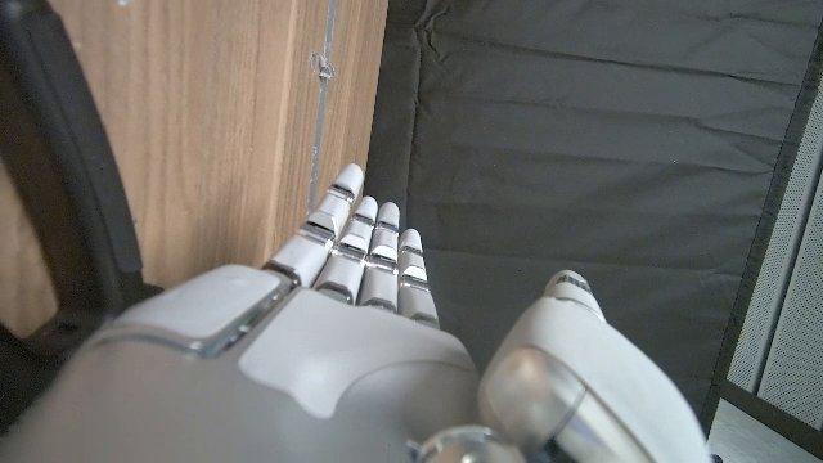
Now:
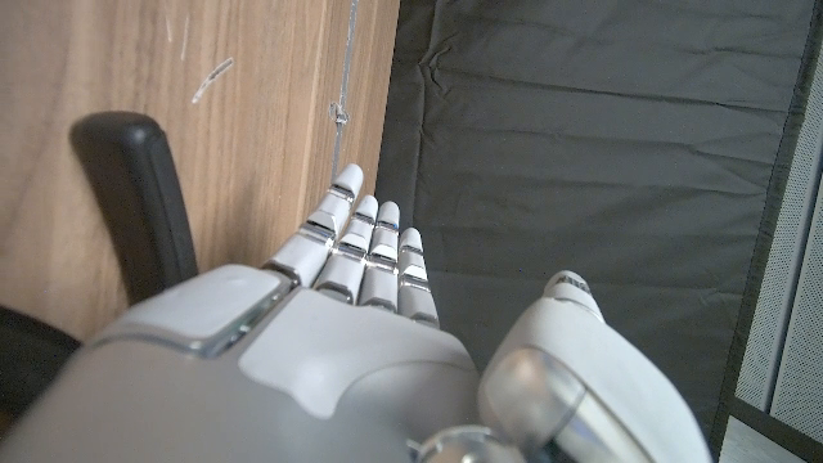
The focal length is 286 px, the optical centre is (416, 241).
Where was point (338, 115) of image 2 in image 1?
[322, 68]
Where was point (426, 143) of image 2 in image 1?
[421, 113]
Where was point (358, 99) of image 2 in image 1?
[346, 56]
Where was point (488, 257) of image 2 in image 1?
[484, 235]
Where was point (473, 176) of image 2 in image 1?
[471, 150]
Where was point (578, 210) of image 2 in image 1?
[578, 187]
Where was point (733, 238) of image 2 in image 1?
[736, 218]
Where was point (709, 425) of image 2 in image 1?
[699, 404]
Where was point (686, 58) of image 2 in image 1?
[698, 25]
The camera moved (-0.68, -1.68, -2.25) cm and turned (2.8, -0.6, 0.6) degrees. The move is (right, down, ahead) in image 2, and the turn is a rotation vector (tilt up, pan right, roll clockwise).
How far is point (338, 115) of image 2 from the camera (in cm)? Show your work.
In image 1: (322, 68)
Lens distortion: small, but non-square pixels can throw off triangulation
Depth ≈ 33.1 cm
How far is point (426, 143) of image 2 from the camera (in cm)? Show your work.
In image 1: (421, 113)
Lens distortion: small, but non-square pixels can throw off triangulation
Depth ≈ 60.9 cm
